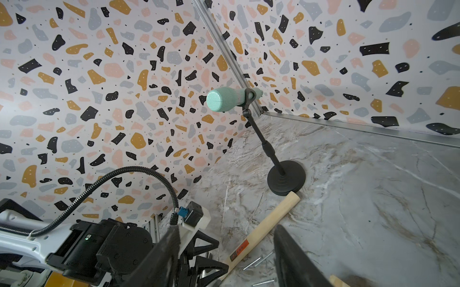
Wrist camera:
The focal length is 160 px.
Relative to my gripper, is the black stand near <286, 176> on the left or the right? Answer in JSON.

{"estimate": "right"}

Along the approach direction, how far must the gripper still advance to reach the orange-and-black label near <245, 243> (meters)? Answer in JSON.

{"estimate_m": 0.203}

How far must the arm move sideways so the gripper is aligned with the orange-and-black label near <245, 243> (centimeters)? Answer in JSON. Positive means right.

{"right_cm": 4.6}

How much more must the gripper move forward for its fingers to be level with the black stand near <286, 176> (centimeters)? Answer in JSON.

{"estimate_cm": 32.9}

